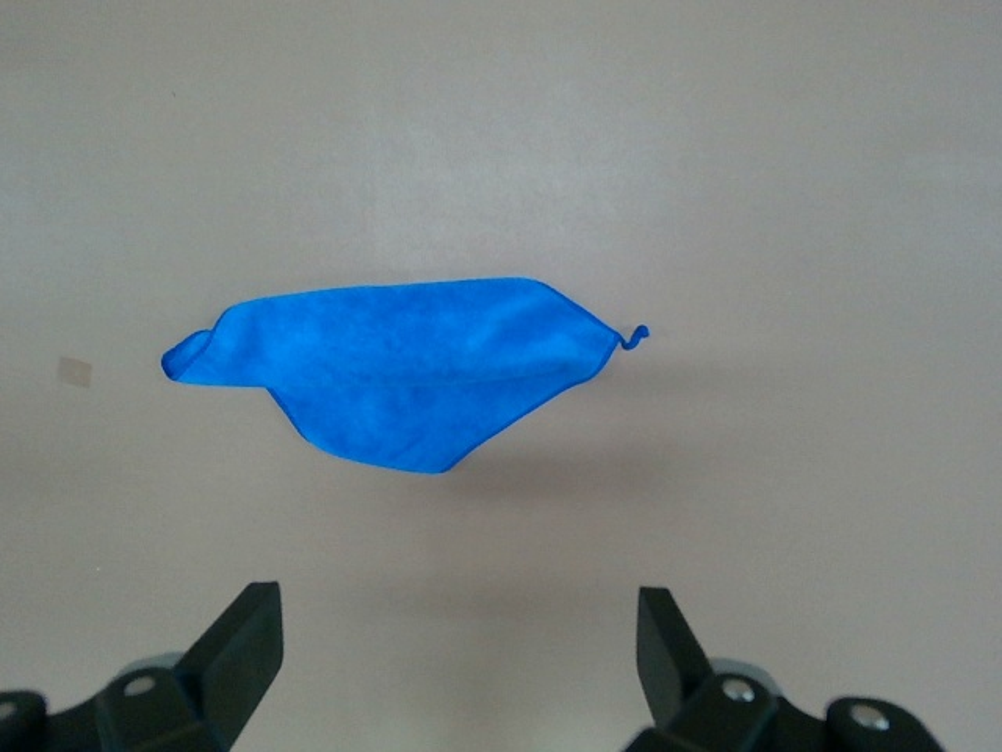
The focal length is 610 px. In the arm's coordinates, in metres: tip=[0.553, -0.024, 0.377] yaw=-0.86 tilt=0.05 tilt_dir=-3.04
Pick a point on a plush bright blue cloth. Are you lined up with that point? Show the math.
Plush bright blue cloth: pixel (398, 376)
Going straight down, the gripper lands at: (500, 379)
Error right in the image: about -0.090 m
Error up in the image: about 0.003 m
Image right, in the arm's axes = (cos(yaw), sin(yaw)) = (cos(-0.86), sin(-0.86)) = (0.652, -0.758)
Image up, in the arm's axes = (-sin(yaw), cos(yaw)) = (0.758, 0.652)
Move = error right * image right + error up * image up = -0.090 * (0.652, -0.758) + 0.003 * (0.758, 0.652) = (-0.056, 0.070) m
Goal = tip + move = (0.553, -0.024) + (-0.056, 0.070) = (0.497, 0.046) m
Distance to move = sqrt((-0.056)^2 + 0.070^2) = 0.090 m
Lined up (within 0.02 m)? 0.090 >= 0.02, so no
